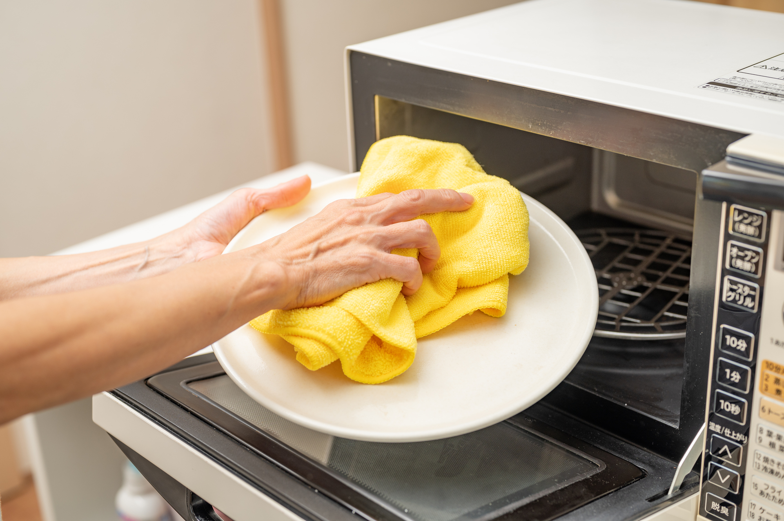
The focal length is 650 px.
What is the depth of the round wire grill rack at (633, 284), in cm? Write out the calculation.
Opposite edges: (583, 244), (690, 244)
Real size ≈ 12.3 cm
Size in pixels = 690 − 583 = 107 px
Distance = focal length × real size ÷ size in pixels = 650 × 12.3 ÷ 107 = 74.7 cm
